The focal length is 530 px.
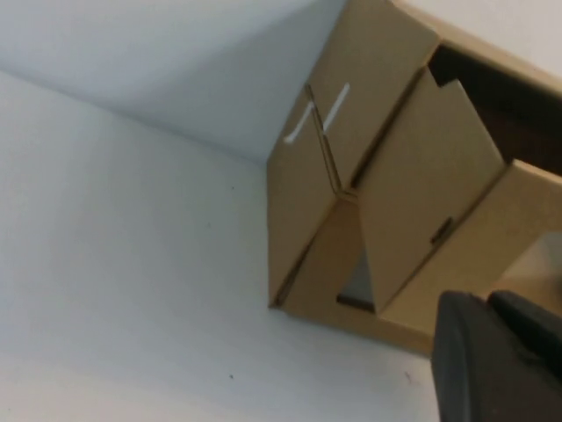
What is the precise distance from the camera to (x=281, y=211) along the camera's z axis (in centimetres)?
55.0

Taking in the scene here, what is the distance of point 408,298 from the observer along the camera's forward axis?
0.293m

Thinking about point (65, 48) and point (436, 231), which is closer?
point (436, 231)

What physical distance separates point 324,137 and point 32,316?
0.951 feet

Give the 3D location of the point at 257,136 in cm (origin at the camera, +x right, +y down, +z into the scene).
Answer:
(-2.4, -11.1, 72.7)

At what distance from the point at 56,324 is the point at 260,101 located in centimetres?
42.4

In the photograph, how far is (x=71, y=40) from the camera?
0.653m

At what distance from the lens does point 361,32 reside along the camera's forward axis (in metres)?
0.522

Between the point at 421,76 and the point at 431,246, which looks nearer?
the point at 431,246

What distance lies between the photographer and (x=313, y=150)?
1.696ft

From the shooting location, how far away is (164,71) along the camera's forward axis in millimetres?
677

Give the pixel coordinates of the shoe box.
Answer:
(386,194)

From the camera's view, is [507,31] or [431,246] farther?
[507,31]

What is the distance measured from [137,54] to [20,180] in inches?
9.94

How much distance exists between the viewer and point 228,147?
28.86 inches

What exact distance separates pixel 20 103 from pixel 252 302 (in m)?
0.368

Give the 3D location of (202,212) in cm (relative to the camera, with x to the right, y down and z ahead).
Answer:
(-7.8, -0.6, 56.5)

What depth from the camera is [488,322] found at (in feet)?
0.323
